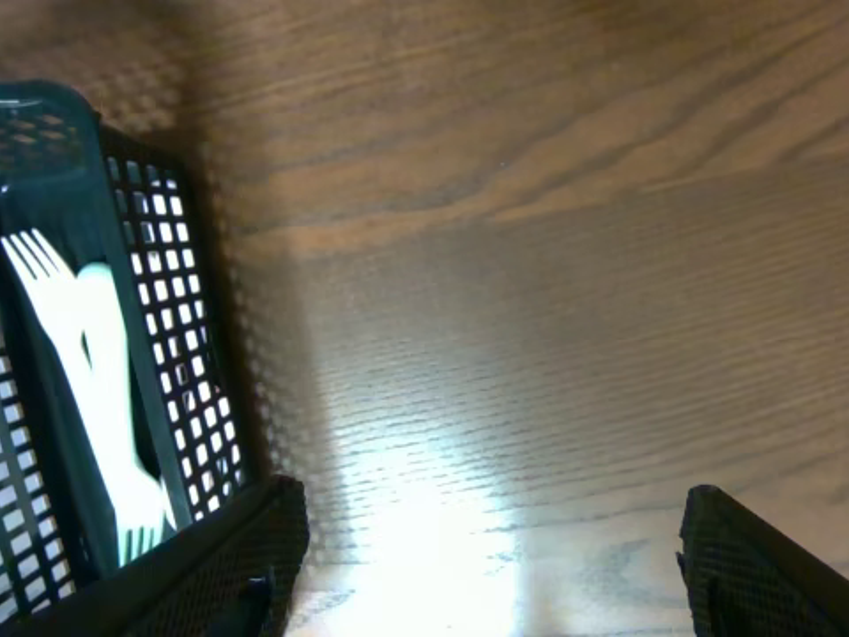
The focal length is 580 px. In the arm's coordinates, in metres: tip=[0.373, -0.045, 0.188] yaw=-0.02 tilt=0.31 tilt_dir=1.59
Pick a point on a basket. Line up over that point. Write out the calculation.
Basket: at (36, 356)
Where the gripper would land: (498, 338)
Gap right in the picture ≈ -0.239 m
Gap up in the picture ≈ -0.010 m
Picture right, in the arm's axes = (cos(yaw), sin(yaw)) = (cos(-0.02), sin(-0.02)) = (1.000, -0.020)
Picture up, in the arm's axes = (-sin(yaw), cos(yaw)) = (0.020, 1.000)
Move = gap right × picture right + gap up × picture up = -0.239 × (1.000, -0.020) + (-0.010) × (0.020, 1.000) = (-0.239, -0.005) m
Target = tip + move = (0.373, -0.045) + (-0.239, -0.005) = (0.134, -0.050) m
Length of the move = √((-0.239)² + (-0.005)²) = 0.239 m
Lined up before the move (within 0.02 m)? 0.239 ≥ 0.02, so no
